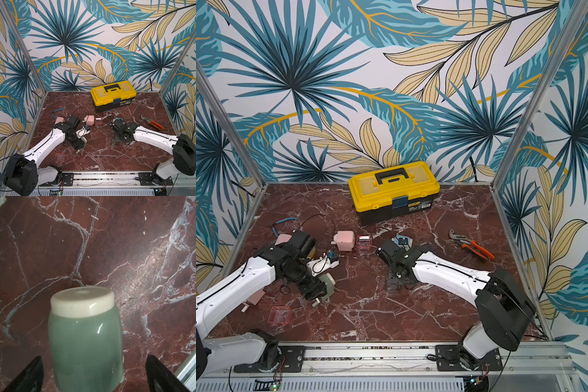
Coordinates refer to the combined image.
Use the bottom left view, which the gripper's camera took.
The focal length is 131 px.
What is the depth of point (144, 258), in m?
0.16
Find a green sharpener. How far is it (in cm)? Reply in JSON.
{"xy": [84, 342], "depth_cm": 8.2}
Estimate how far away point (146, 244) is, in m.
0.16
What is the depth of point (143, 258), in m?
0.16
